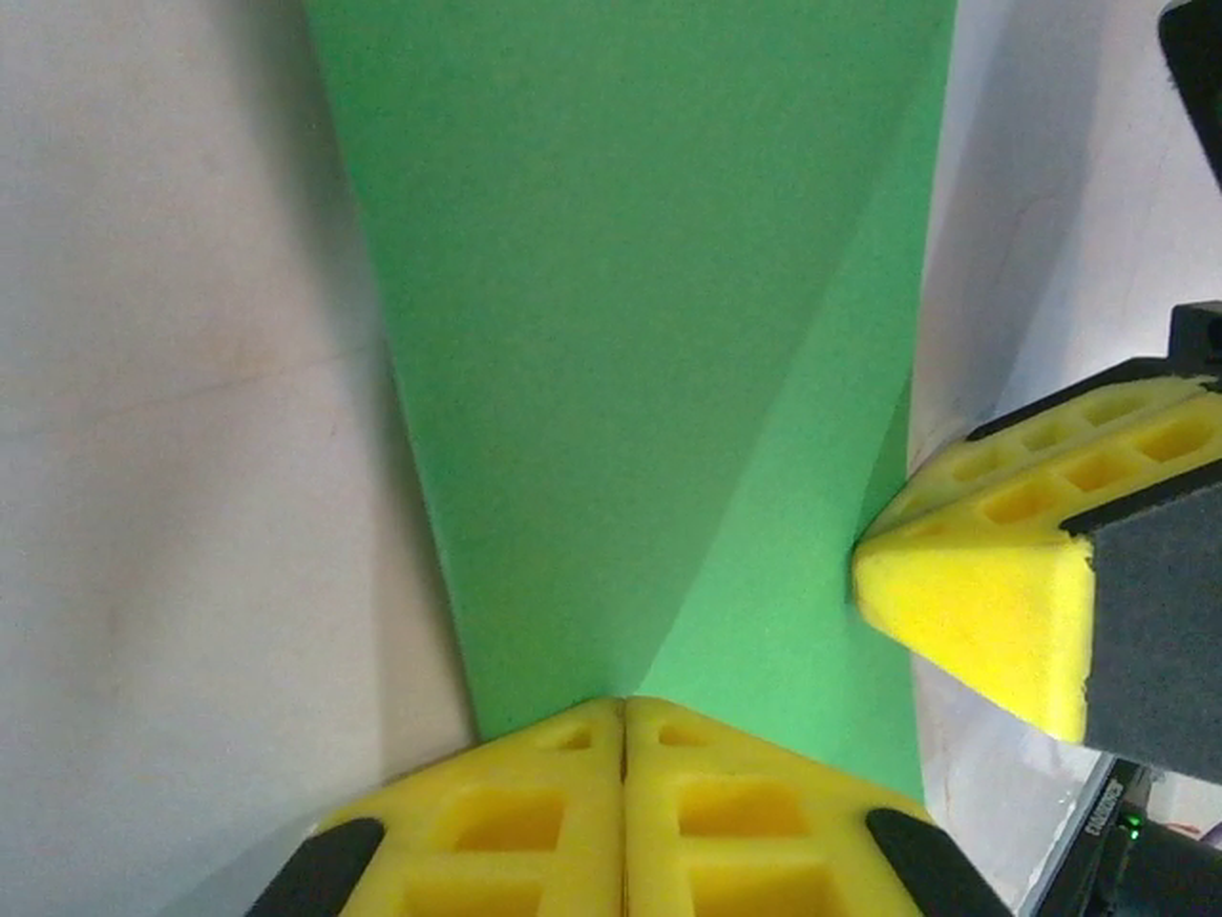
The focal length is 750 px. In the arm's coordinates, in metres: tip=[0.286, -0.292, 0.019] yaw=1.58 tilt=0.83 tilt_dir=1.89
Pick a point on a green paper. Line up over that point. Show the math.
Green paper: at (631, 287)
Going straight down, the gripper lands at: (607, 727)
Gap right in the image ≈ 0.003 m
Gap up in the image ≈ 0.055 m
Image right, in the arm's axes = (cos(yaw), sin(yaw)) = (cos(1.58), sin(1.58)) = (-0.009, 1.000)
Image up, in the arm's axes = (-sin(yaw), cos(yaw)) = (-1.000, -0.009)
Move = gap right × image right + gap up × image up = 0.003 × (-0.009, 1.000) + 0.055 × (-1.000, -0.009) = (-0.055, 0.003) m
Target = tip + move = (0.286, -0.292) + (-0.055, 0.003) = (0.231, -0.289) m
Length of the move = √((-0.055)² + 0.003²) = 0.055 m
Lined up before moving (within 0.02 m)? 0.055 ≥ 0.02, so no
